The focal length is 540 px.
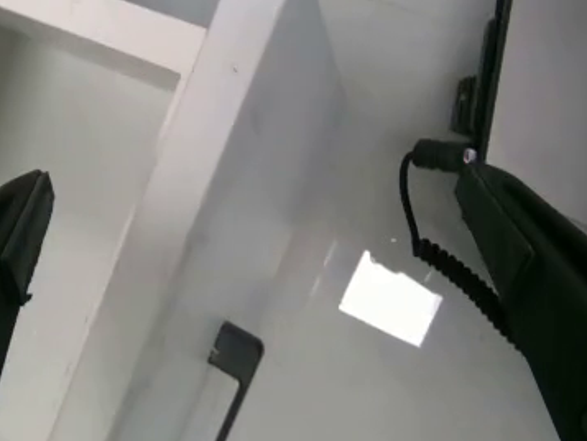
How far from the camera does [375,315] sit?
66.5 cm

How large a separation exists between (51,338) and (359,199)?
0.395m

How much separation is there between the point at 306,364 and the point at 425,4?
18.08 inches

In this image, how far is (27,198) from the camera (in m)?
0.111

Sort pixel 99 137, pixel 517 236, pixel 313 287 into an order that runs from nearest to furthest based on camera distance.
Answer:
1. pixel 517 236
2. pixel 99 137
3. pixel 313 287

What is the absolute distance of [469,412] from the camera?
66.4 centimetres

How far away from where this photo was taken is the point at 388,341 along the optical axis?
2.187 feet

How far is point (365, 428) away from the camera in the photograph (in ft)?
2.190

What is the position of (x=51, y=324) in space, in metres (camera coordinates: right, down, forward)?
(-0.168, 0.073, 0.355)

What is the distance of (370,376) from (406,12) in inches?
17.28

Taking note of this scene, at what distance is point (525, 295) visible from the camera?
11.7cm

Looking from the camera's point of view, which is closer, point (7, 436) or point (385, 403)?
point (7, 436)

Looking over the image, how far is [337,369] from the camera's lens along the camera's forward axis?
676 millimetres

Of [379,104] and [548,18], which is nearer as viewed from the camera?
[548,18]

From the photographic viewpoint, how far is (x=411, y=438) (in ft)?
2.179

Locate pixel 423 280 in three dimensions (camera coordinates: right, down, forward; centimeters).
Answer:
(14.5, 6.9, 64.7)

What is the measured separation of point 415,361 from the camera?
0.658 m

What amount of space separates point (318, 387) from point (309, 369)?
2.3cm

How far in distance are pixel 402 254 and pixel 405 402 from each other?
176 millimetres

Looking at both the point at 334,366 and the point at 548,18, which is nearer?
the point at 548,18

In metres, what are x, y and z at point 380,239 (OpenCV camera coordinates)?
(0.099, 0.023, 0.653)

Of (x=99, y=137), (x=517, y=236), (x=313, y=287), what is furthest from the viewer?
(x=313, y=287)
